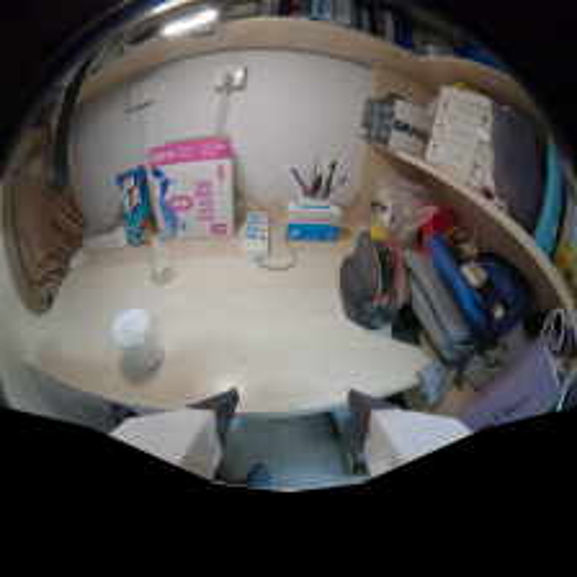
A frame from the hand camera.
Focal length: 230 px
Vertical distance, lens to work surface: 326 mm
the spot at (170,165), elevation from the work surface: 225 mm
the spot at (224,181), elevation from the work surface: 167 mm
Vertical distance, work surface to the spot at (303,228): 41 mm
